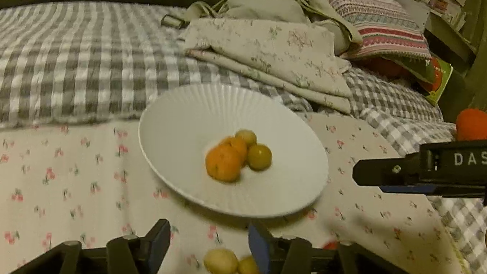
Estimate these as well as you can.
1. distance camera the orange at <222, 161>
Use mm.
approximately 258 mm
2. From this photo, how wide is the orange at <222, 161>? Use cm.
approximately 3.5 cm
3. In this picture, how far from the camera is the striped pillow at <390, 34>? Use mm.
approximately 481 mm
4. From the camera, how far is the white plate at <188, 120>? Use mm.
approximately 319 mm
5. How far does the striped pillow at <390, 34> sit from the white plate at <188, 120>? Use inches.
approximately 21.6 in
